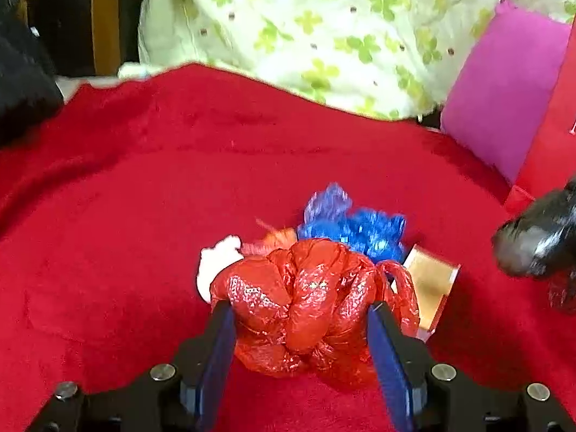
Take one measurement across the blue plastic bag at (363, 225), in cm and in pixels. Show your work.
Real span: about 9.8 cm
Opposite edges: (305, 207), (402, 237)
Apparent span = sqrt((402 - 305)^2 + (237 - 207)^2) = 102 px
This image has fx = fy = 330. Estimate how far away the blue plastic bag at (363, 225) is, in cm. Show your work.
Depth = focal length * real span / apparent span = 330 * 9.8 / 102 = 31.7 cm
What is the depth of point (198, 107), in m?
0.578
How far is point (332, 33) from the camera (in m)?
0.826
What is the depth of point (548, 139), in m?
0.362
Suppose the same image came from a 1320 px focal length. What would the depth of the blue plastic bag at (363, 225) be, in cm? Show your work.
Depth = focal length * real span / apparent span = 1320 * 9.8 / 102 = 126.8 cm
